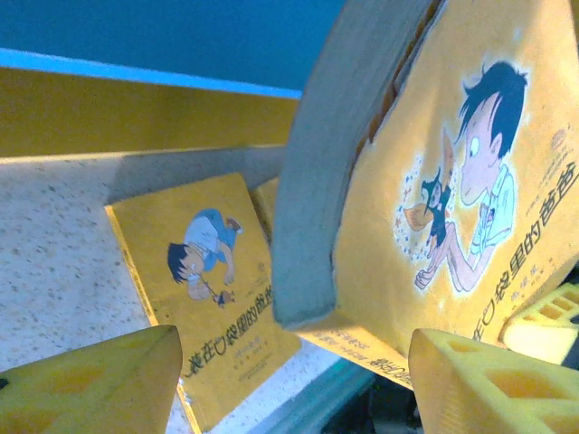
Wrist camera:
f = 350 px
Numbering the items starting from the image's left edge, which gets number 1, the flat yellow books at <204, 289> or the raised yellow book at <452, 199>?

The flat yellow books

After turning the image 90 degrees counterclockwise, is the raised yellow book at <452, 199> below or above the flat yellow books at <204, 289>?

Above

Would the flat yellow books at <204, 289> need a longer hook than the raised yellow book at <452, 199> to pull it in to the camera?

Yes

